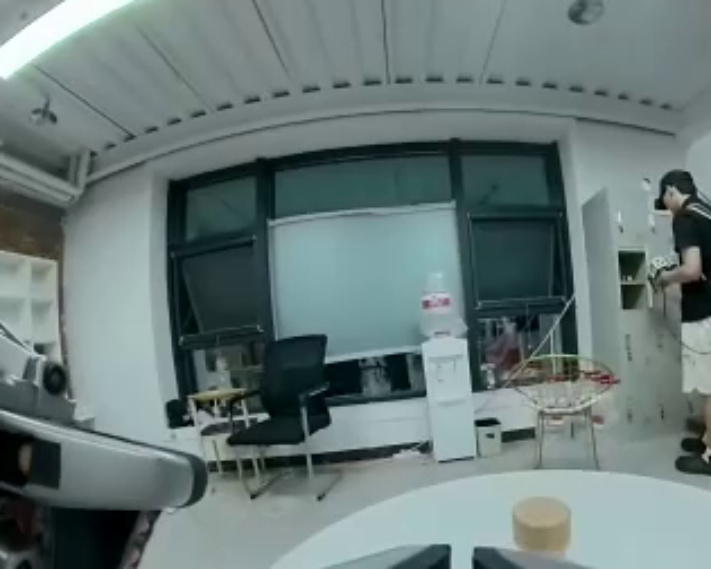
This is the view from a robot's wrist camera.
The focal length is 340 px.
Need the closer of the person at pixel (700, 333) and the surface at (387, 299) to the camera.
the person at pixel (700, 333)

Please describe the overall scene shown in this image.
The image shows a wide-angle view of a white-walled room with large dark-framed windows, a water dispenser and chairs. A person wearing a black cap stands on the right near some cabinets. In the foreground, a small light-brown cylindrical object rests on a round white table, in front of the dark tips of a gripper.

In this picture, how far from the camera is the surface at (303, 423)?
approximately 1.86 m

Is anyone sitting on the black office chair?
No, it is unoccupied.

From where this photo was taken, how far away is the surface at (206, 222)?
approximately 3.46 m

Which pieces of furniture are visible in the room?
Chairs, a white table, a small stool or side table, cabinets and shelves.

